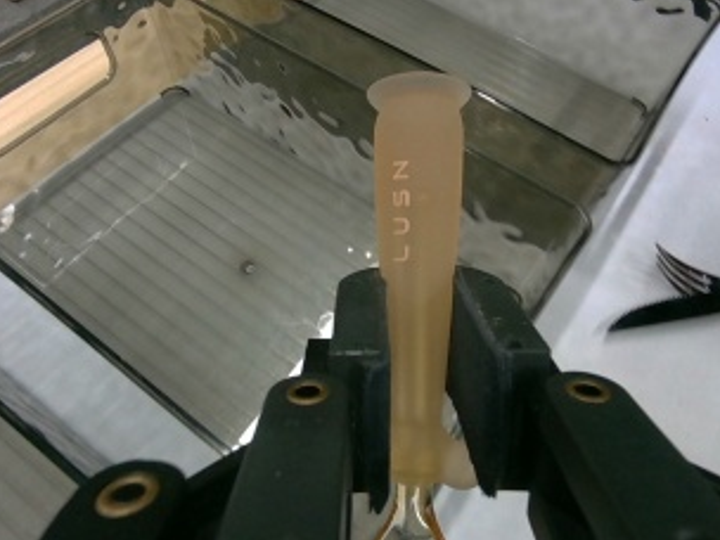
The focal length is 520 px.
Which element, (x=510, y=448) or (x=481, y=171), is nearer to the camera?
(x=510, y=448)

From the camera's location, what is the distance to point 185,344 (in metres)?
0.249

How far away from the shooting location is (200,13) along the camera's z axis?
0.272 m

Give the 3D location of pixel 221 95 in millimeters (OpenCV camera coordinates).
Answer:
(-85, -107, 318)

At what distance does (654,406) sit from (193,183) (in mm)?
271

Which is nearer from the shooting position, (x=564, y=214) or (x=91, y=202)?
(x=564, y=214)

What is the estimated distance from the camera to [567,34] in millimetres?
345

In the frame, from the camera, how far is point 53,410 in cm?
23.3

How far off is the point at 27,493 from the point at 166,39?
25.0 cm

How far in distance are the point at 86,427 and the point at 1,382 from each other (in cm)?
3.9

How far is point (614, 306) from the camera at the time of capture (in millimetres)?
271

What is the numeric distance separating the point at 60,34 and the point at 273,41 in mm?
111

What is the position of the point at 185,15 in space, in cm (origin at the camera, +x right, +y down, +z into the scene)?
(-9.4, -13.8, 28.2)

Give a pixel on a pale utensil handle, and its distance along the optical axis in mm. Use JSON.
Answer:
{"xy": [418, 240], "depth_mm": 83}

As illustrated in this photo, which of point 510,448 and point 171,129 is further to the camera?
point 171,129

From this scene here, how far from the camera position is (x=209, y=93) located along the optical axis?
0.325 m

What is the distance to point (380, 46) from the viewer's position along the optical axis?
0.249m

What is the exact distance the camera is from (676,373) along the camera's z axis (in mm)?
253
